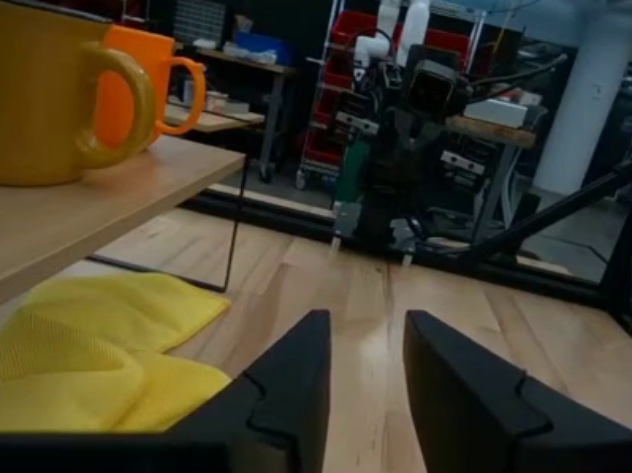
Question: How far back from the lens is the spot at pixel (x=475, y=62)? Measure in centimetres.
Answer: About 390.2 cm from the camera.

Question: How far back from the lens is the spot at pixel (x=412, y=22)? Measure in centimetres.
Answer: About 232.8 cm from the camera.

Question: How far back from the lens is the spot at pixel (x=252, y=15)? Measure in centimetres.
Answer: About 375.1 cm from the camera.

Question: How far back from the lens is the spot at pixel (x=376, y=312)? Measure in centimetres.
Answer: About 58.0 cm from the camera.

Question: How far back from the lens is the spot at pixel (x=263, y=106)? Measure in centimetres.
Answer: About 364.8 cm from the camera.

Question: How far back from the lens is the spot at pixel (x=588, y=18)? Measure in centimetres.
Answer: About 438.4 cm from the camera.

